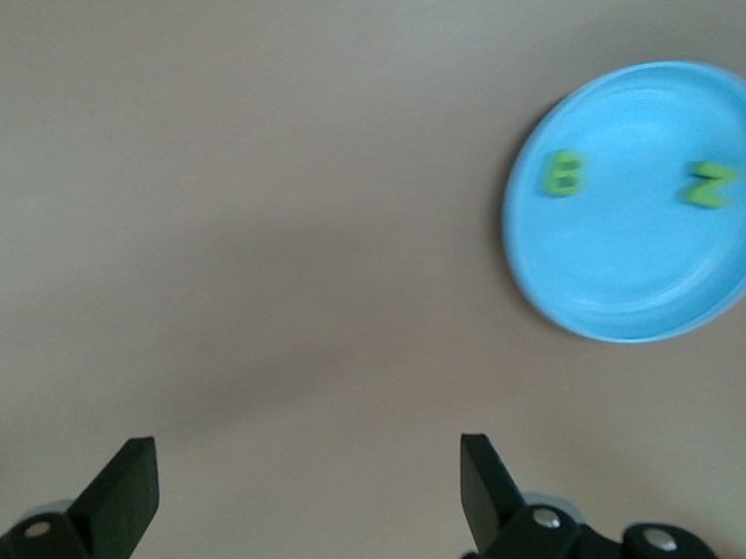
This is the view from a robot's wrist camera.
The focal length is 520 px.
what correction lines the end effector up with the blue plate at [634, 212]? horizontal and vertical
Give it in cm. right by 22.9 cm, up by 6.8 cm
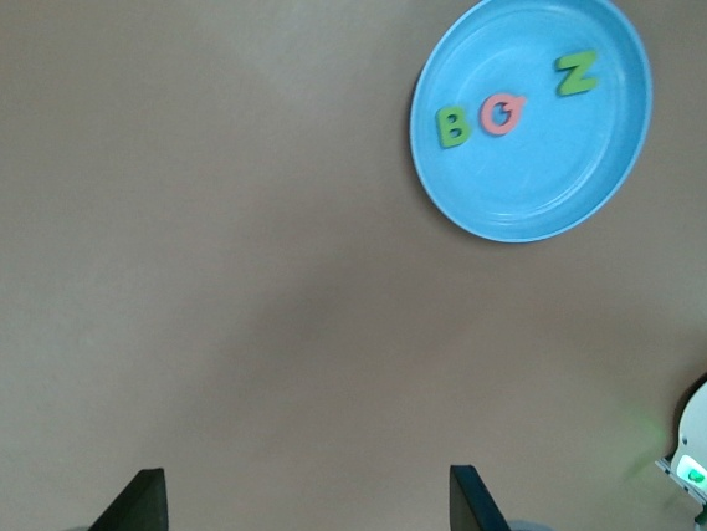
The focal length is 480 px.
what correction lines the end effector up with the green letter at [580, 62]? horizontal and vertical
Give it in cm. right by 20.8 cm, up by 22.4 cm
